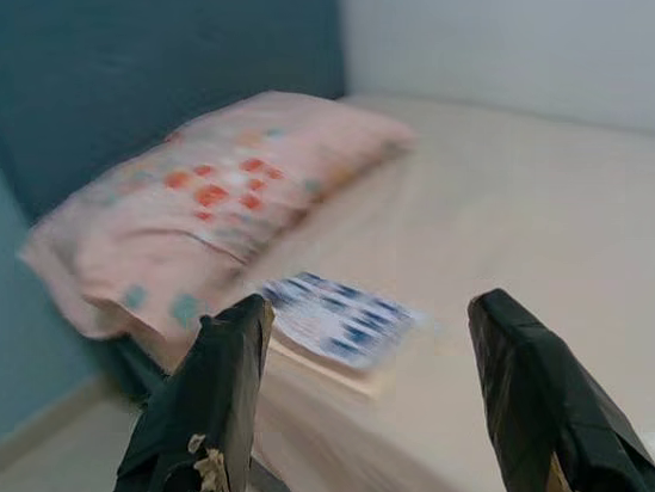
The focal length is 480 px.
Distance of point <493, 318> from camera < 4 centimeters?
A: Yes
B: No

B

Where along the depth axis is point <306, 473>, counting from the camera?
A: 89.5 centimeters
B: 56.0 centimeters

B

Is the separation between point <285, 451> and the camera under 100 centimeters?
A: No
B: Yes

B

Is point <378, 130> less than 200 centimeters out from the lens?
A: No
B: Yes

B

